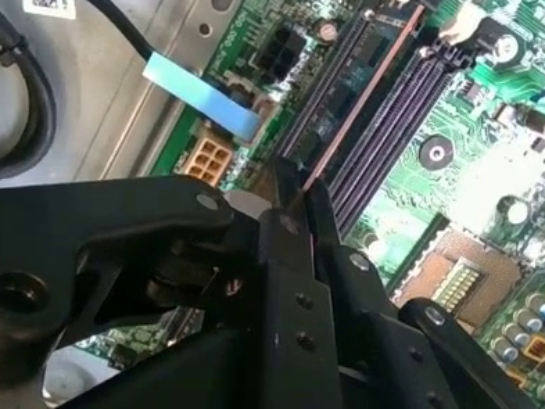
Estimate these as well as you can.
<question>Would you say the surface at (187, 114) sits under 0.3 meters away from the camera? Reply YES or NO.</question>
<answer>YES</answer>
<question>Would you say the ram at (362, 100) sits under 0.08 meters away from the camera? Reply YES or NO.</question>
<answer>NO</answer>
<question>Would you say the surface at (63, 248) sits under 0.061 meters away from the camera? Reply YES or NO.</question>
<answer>NO</answer>
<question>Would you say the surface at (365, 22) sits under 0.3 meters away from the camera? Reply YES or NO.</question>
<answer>YES</answer>
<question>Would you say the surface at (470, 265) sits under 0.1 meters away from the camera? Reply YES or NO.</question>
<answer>NO</answer>
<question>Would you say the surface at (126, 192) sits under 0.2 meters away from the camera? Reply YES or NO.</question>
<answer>YES</answer>
